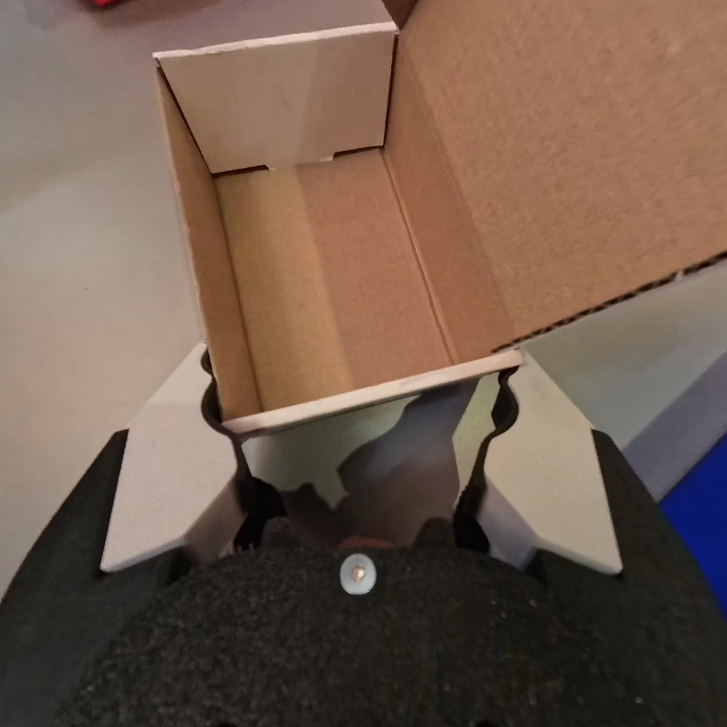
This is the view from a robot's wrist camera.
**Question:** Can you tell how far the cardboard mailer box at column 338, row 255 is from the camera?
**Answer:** 16.6 cm

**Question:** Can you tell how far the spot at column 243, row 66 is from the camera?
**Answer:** 13.0 cm

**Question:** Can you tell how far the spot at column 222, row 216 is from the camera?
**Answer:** 16.6 cm

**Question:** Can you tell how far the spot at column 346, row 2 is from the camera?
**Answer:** 20.8 cm

